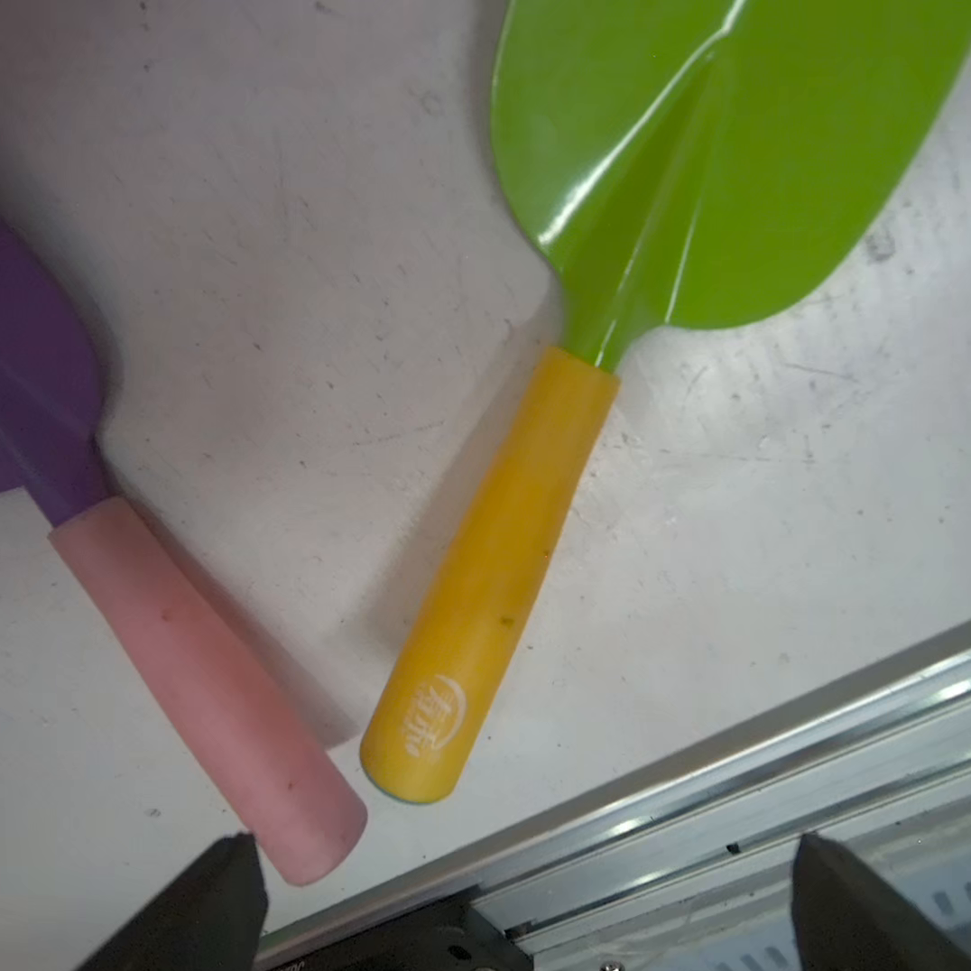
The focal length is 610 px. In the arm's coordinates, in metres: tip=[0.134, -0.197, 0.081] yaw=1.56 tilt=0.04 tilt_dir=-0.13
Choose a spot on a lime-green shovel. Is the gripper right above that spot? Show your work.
Lime-green shovel: pixel (708, 133)
Going straight down, the gripper lands at: (522, 668)
Gap right in the picture: about 0.032 m
Gap up in the picture: about 0.096 m
Picture right, in the arm's axes = (cos(yaw), sin(yaw)) = (cos(1.56), sin(1.56)) = (0.011, 1.000)
Picture up, in the arm's axes = (-sin(yaw), cos(yaw)) = (-1.000, 0.011)
Move = gap right * picture right + gap up * picture up = 0.032 * (0.011, 1.000) + 0.096 * (-1.000, 0.011) = (-0.096, 0.033) m
Goal = tip + move = (0.134, -0.197) + (-0.096, 0.033) = (0.038, -0.164) m
Length of the move = sqrt((-0.096)^2 + 0.033^2) = 0.102 m
Lined up (within 0.02 m)? 0.102 >= 0.02, so no
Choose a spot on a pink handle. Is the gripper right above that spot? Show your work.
Pink handle: pixel (251, 742)
Going straight down, the gripper lands at: (522, 668)
Gap right in the picture: about -0.066 m
Gap up in the picture: about -0.022 m
Picture right, in the arm's axes = (cos(yaw), sin(yaw)) = (cos(1.56), sin(1.56)) = (0.011, 1.000)
Picture up, in the arm's axes = (-sin(yaw), cos(yaw)) = (-1.000, 0.011)
Move = gap right * picture right + gap up * picture up = -0.066 * (0.011, 1.000) + (-0.022) * (-1.000, 0.011) = (0.021, -0.066) m
Goal = tip + move = (0.134, -0.197) + (0.021, -0.066) = (0.155, -0.263) m
Length of the move = sqrt(0.021^2 + (-0.066)^2) = 0.069 m
Lined up (within 0.02 m)? 0.069 >= 0.02, so no
